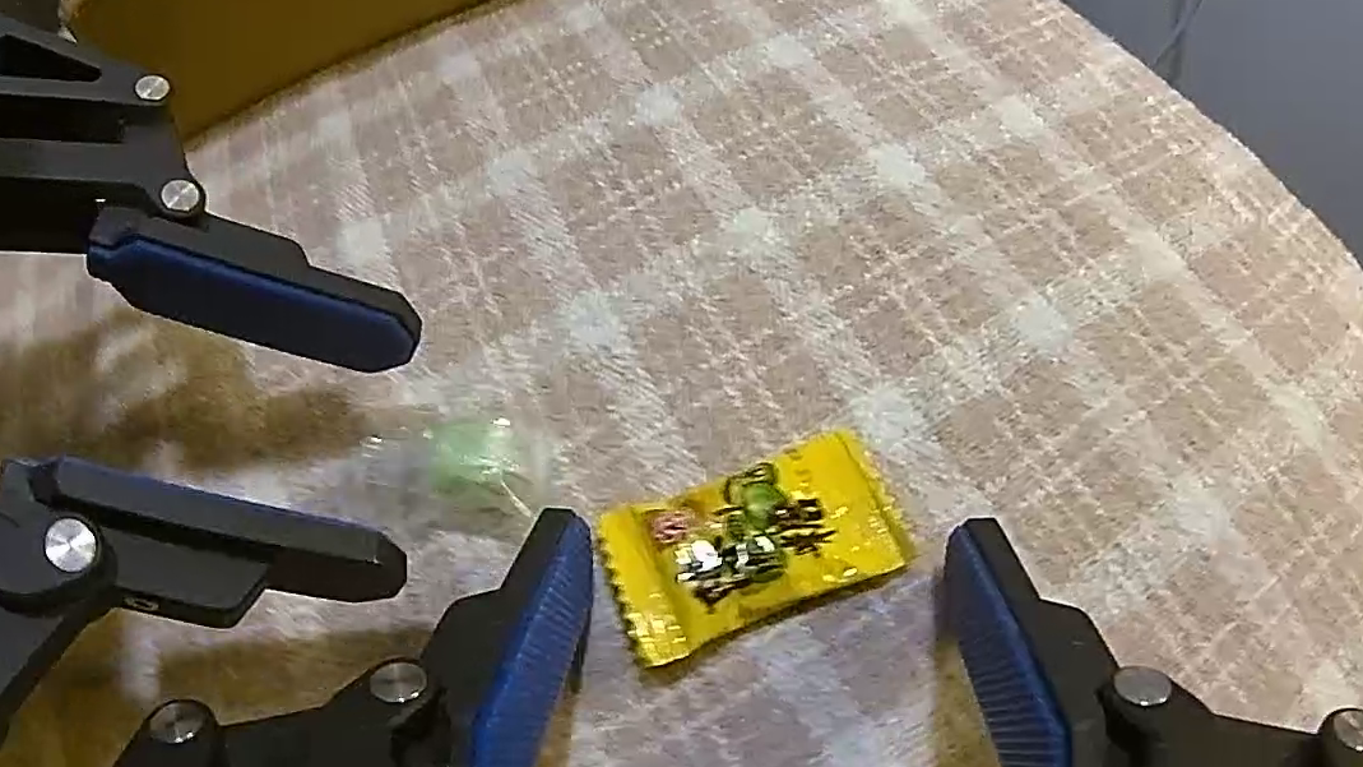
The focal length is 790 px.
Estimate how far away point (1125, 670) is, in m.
0.08
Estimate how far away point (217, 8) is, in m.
0.16
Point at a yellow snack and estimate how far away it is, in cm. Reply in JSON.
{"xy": [715, 559], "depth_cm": 12.2}
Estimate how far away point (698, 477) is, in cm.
13.6
